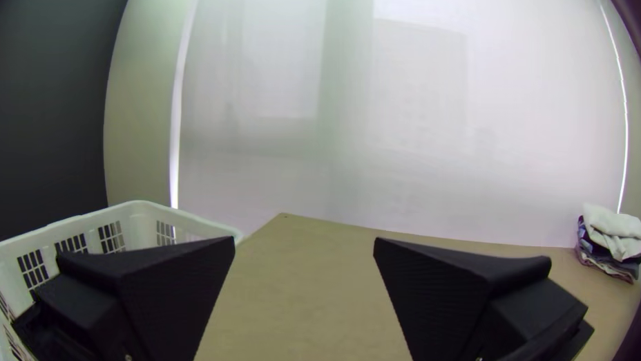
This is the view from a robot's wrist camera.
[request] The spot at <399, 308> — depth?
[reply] Close to 82 mm.
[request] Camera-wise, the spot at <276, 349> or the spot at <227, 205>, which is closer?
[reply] The spot at <276, 349> sits closer.
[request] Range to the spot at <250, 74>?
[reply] Approximately 602 mm.
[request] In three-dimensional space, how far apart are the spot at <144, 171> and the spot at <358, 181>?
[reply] I get 788 mm.
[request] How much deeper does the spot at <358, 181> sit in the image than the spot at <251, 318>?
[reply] Around 368 mm deeper.
